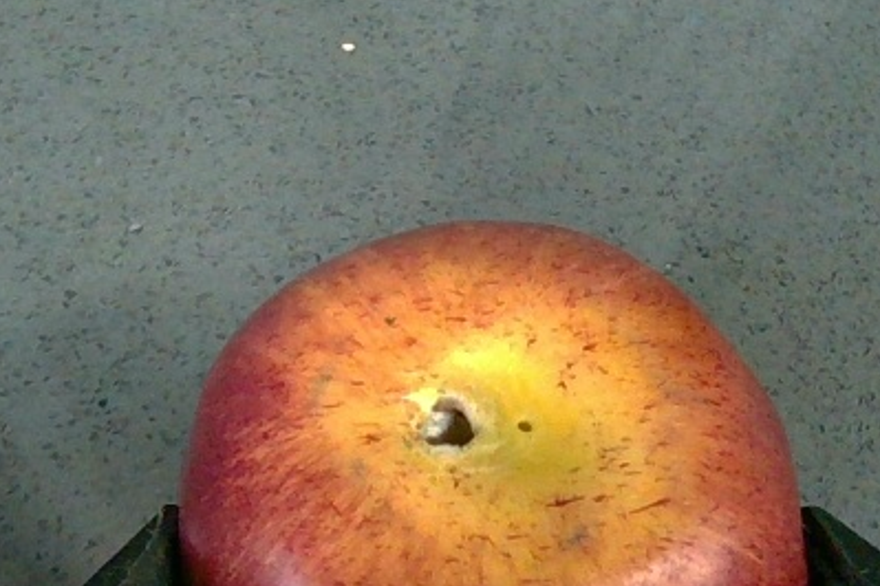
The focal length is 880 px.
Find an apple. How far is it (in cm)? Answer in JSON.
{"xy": [492, 536], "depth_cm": 7.8}
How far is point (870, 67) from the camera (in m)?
0.363
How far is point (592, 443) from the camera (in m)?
0.083
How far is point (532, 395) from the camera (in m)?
0.086
